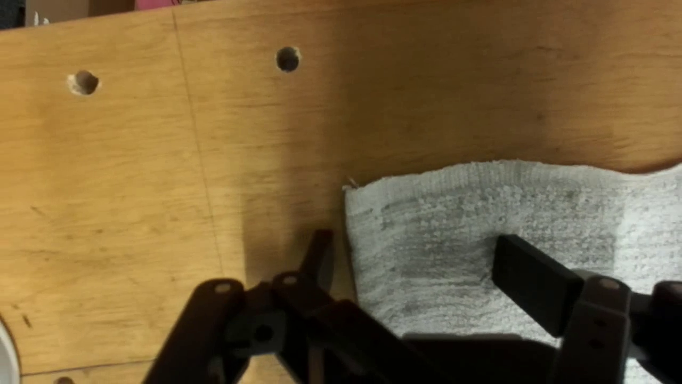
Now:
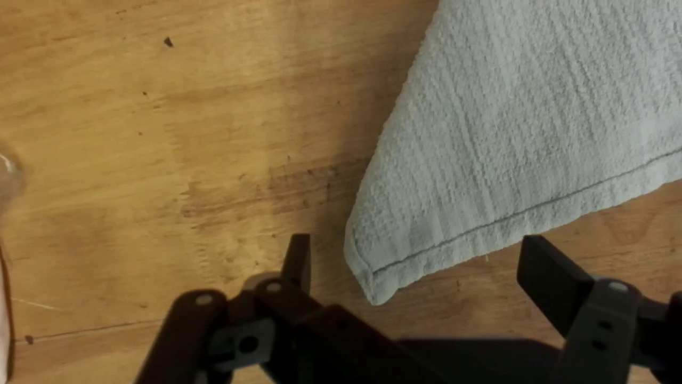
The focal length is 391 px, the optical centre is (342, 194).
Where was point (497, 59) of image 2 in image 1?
out of view
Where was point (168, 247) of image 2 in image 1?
out of view
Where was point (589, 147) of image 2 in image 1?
out of view
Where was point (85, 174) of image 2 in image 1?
out of view
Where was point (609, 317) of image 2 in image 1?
on the gripper
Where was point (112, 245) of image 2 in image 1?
out of view
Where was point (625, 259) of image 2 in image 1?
out of view
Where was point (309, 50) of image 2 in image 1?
out of view
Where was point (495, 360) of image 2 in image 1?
on the gripper
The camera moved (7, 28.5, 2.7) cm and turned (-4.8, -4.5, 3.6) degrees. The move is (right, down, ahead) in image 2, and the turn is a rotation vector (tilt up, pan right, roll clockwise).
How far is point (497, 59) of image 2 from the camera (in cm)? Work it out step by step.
In image 1: out of view, so can't triangulate
Depth ≈ 16.7 cm
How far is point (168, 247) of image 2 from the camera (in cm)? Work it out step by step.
In image 1: out of view, so can't triangulate
Depth ≈ 21.1 cm
